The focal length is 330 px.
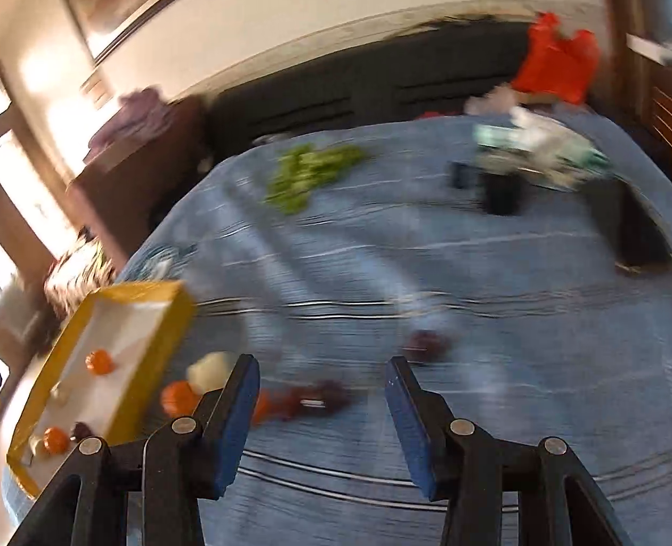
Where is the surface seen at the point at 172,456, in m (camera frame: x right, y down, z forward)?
(-0.037, 0.042, 0.059)

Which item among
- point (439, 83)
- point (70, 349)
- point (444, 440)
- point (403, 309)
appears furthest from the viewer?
point (439, 83)

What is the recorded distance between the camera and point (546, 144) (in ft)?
0.936

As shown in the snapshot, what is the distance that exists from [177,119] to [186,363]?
1614mm

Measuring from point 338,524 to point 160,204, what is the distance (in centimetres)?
160.7

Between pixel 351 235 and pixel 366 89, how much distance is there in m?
1.195

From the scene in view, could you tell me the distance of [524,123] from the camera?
1.231ft

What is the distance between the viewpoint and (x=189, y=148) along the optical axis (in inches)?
60.72

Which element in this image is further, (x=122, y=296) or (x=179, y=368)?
(x=122, y=296)

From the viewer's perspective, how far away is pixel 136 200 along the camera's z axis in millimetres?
1302

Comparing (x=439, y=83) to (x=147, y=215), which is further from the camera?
(x=147, y=215)

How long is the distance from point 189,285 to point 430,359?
0.323 metres

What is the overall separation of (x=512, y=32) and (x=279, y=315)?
145.4cm

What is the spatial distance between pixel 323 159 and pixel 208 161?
134.7cm

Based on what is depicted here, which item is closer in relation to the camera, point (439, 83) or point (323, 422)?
point (323, 422)

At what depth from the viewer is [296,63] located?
1.447m

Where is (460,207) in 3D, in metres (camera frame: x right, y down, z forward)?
(0.142, -0.074, 0.347)

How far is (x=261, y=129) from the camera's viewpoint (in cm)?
151.7

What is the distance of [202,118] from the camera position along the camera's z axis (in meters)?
1.631

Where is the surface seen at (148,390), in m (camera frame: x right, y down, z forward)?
(-0.190, 0.120, 0.279)

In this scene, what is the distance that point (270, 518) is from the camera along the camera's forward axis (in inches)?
7.00

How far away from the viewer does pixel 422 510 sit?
6.27 inches

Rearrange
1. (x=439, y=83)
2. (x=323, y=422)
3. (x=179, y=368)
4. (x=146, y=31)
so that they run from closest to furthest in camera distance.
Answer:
(x=323, y=422)
(x=179, y=368)
(x=439, y=83)
(x=146, y=31)
